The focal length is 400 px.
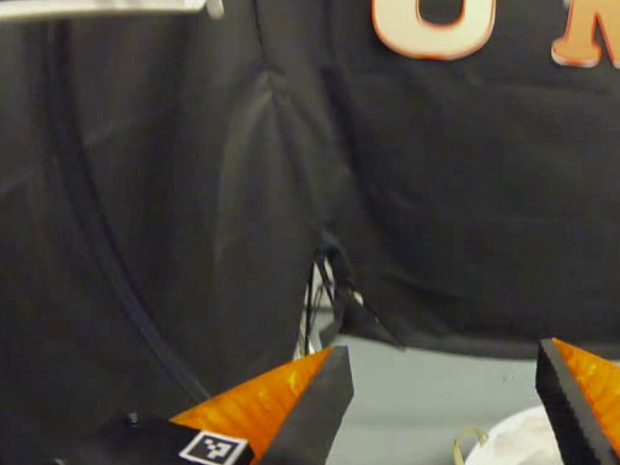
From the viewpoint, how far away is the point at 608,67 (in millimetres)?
582

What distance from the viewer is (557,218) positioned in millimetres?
852

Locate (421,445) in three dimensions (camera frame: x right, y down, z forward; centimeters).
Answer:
(23.3, 66.0, 89.0)

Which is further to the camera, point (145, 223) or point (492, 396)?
point (492, 396)

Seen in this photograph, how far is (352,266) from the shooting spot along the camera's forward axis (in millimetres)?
1171

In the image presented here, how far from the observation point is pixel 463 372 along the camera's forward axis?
110.6cm

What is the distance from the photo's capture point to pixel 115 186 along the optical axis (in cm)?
57.1

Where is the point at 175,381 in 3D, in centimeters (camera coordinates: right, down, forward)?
(-29.1, 33.6, 70.9)

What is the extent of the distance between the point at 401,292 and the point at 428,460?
58.8 cm

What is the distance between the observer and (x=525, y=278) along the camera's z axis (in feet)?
3.296

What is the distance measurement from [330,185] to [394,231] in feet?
0.748

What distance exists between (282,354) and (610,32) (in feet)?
3.950

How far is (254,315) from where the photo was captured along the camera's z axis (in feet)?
3.036

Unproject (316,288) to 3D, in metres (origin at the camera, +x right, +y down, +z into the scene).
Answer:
(0.015, 0.193, 1.203)

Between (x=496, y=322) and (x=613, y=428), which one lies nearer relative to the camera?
(x=613, y=428)

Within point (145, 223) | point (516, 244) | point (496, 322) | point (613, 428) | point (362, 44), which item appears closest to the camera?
point (613, 428)

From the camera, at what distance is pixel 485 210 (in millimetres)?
913

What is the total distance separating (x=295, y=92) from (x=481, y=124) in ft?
1.442

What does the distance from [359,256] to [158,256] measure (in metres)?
0.633

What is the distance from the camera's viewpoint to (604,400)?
0.271ft

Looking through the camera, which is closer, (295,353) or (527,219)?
(527,219)

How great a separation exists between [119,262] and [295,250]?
515 millimetres

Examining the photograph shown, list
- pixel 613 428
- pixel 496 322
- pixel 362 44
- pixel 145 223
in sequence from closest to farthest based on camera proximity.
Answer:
pixel 613 428 < pixel 145 223 < pixel 362 44 < pixel 496 322
